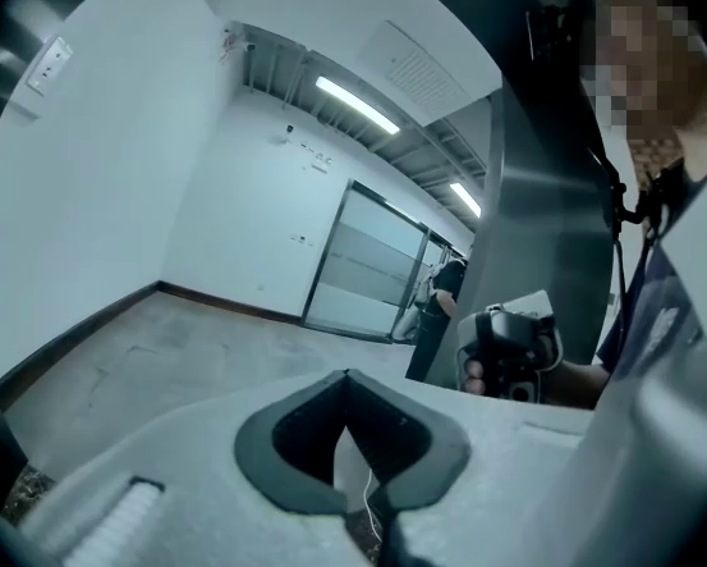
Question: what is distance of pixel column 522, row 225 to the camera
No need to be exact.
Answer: 22 in.

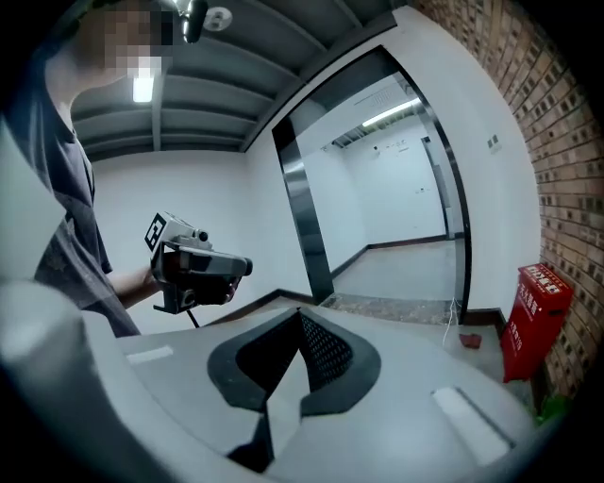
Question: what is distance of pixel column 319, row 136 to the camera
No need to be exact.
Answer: 88 in.

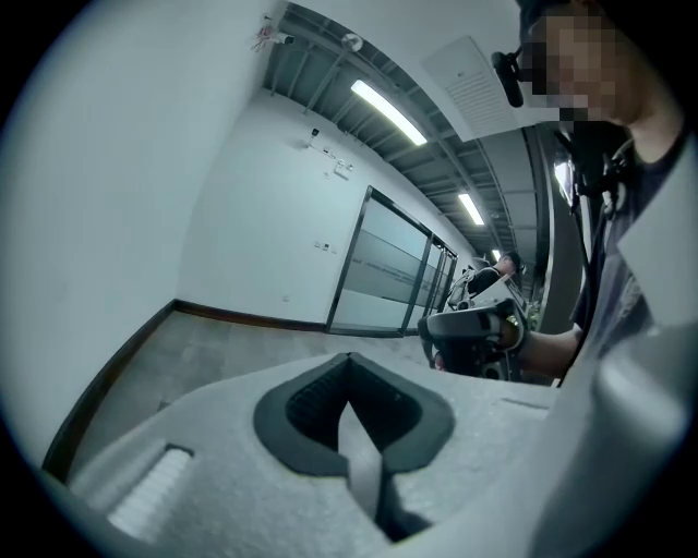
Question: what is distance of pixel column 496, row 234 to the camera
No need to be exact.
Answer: 135 in.

